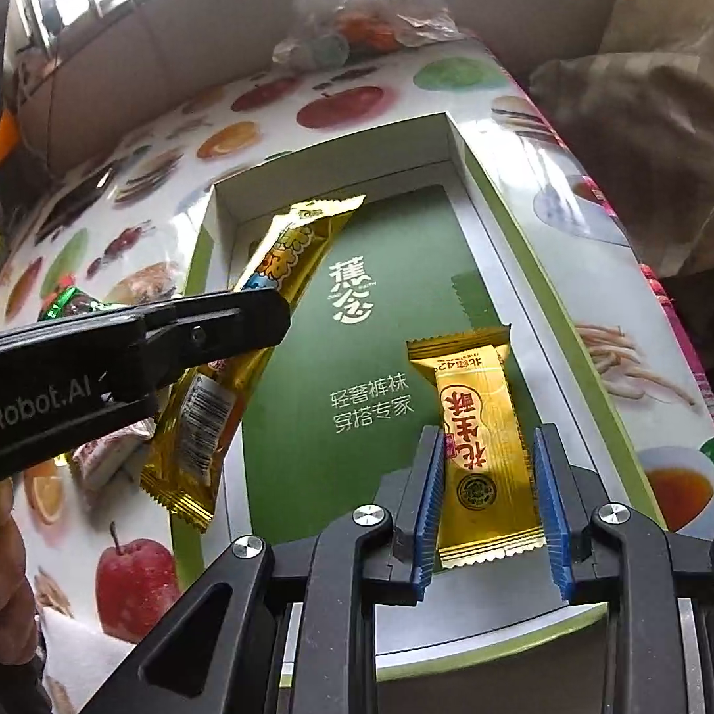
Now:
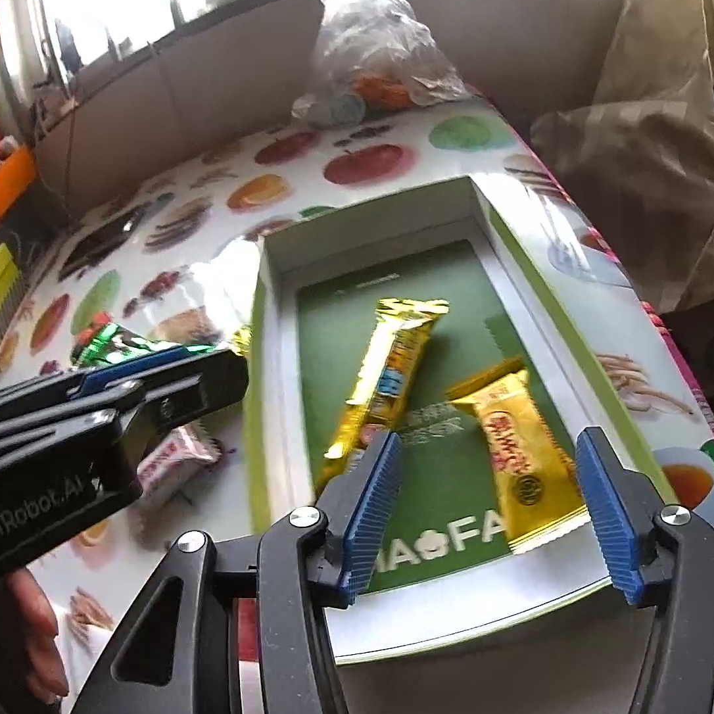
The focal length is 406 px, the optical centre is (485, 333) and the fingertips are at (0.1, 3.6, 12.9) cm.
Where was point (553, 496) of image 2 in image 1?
[508, 504]
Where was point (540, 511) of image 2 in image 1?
[487, 520]
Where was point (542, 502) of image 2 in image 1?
[492, 510]
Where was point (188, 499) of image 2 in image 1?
[129, 476]
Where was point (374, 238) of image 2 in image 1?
[339, 184]
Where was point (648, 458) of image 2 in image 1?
[631, 460]
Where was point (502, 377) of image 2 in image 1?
[470, 349]
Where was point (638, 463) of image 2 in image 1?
[615, 464]
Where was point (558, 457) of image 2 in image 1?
[523, 458]
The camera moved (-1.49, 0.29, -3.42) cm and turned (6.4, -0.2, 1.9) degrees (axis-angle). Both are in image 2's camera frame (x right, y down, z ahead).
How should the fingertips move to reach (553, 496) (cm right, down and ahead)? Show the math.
Match in image 1: (508, 504)
Lens distortion: small
Corrected for the turn = (508, 504) rotated by (-6.4, 0.2, -1.9) degrees = (518, 559)
Disparity in y = 559 - 496 = 63 px
Pixels from centre = 559 - 333 = 226 px
Depth = (focal length · move down - pixels from centre · move ahead) / disparity = (406 · 0.29 - 226 · (-3.42)) / 63 = (117.74 - (-772.92)) / 63 = 890.66 / 63 = 14.1 cm
Right of the camera ≈ 2.5 cm
Down from the camera ≈ 6.1 cm
Offset = (right, down, depth) - fingertips = (2.5, 6.1, 14.1) - (0.1, 3.6, 12.9) = (2.4, 2.5, 1.2) cm
Between the fingers? no
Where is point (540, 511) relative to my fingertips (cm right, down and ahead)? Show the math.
Match in image 1: (487, 520)
Lens distortion: significant, but it mostly cancels in the depth
Corrected for the turn = (487, 520) rotated by (-6.4, 0.2, -1.9) degrees = (496, 578)
Disparity in y = 578 - 511 = 67 px
Pixels from centre = 578 - 333 = 245 px
Depth = (focal length · move down - pixels from centre · move ahead) / disparity = (406 · 0.29 - 245 · (-3.42)) / 67 = (117.74 - (-837.9)) / 67 = 955.64 / 67 = 14.3 cm
Right of the camera ≈ 2.1 cm
Down from the camera ≈ 6.8 cm
Offset = (right, down, depth) - fingertips = (2.1, 6.8, 14.3) - (0.1, 3.6, 12.9) = (2.0, 3.2, 1.4) cm
Between the fingers? no
